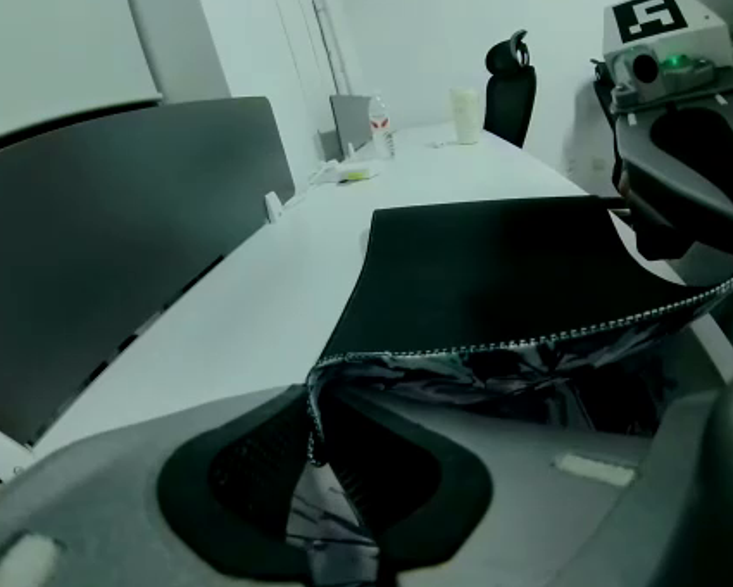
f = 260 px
depth reading for pixel (387, 268) - 28.3 centimetres
real distance pixel (263, 416) to pixel (454, 99) - 98.2 centimetres
camera depth of pixel (454, 99) - 71.8 centimetres
larger camera distance pixel (238, 304) or pixel (263, 416) - Pixel (238, 304)
